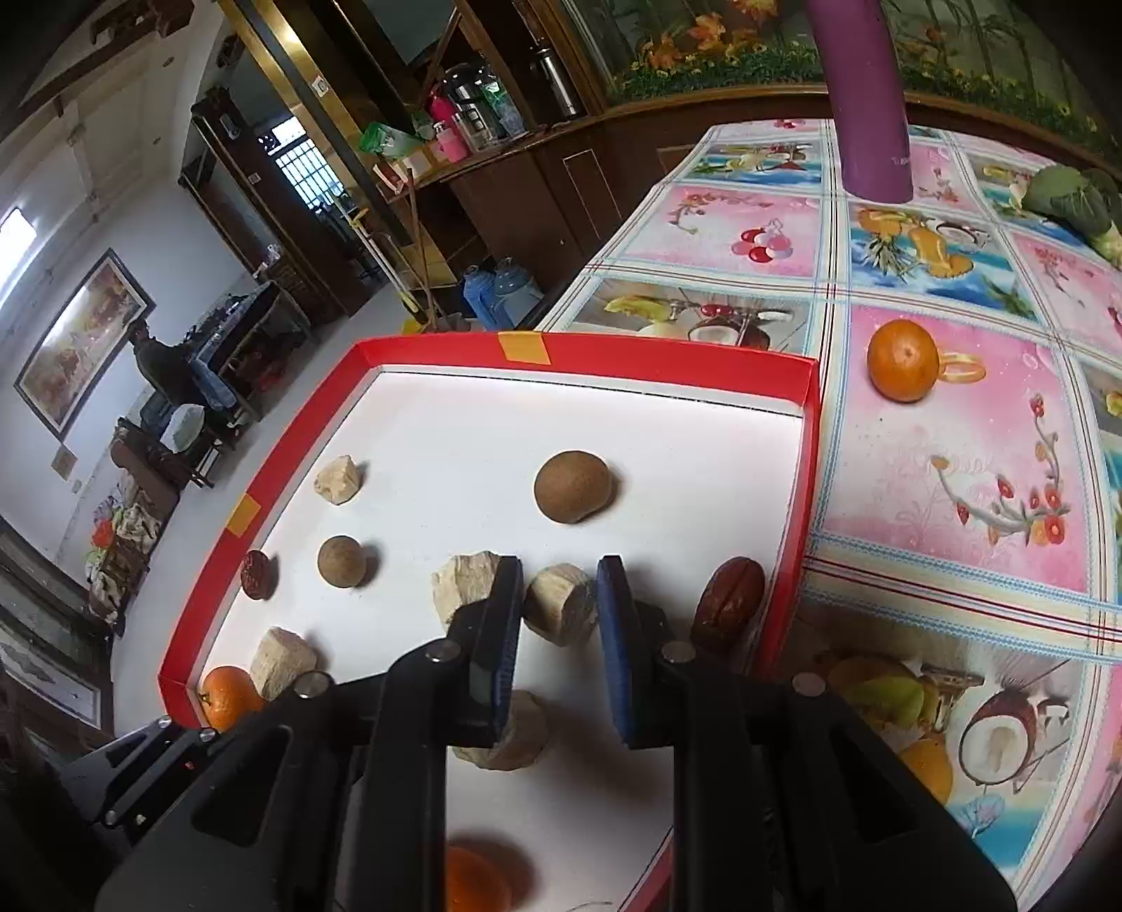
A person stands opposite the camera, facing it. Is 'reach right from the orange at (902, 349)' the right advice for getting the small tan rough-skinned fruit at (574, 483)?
yes
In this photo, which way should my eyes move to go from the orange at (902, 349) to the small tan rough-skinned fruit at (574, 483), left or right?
left
